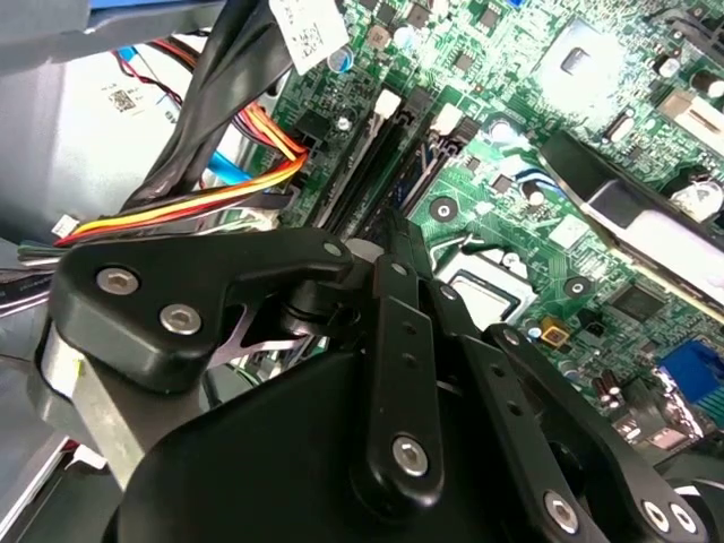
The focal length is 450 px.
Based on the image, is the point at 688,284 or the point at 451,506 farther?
the point at 688,284

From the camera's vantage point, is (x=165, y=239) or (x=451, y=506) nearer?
(x=451, y=506)

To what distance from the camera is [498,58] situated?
0.517 feet

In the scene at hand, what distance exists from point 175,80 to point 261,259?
68mm

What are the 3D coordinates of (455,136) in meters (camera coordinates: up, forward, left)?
(0.046, 0.155, -0.033)

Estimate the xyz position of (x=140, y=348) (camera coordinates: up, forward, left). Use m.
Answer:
(-0.012, 0.069, 0.034)

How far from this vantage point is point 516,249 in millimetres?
199

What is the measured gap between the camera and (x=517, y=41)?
0.505 ft

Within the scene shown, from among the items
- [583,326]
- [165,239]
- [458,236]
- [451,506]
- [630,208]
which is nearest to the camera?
[451,506]

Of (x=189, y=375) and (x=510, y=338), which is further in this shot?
(x=510, y=338)

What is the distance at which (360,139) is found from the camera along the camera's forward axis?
0.167 meters

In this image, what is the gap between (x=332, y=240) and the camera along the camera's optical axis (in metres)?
0.123

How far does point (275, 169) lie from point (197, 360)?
93 millimetres

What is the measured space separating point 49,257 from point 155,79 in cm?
7.0

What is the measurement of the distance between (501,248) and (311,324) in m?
0.115

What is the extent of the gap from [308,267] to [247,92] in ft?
0.144

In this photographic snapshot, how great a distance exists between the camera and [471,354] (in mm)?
99

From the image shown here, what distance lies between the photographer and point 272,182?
151mm

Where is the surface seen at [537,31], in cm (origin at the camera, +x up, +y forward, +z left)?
(8.1, 15.2, -6.1)

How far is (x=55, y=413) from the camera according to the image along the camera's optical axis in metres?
0.082

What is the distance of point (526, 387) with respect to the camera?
11.1cm

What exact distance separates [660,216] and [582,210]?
0.060 ft

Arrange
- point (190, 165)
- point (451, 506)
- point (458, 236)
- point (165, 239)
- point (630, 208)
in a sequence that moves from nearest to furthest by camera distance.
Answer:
point (451, 506) < point (165, 239) < point (630, 208) < point (190, 165) < point (458, 236)
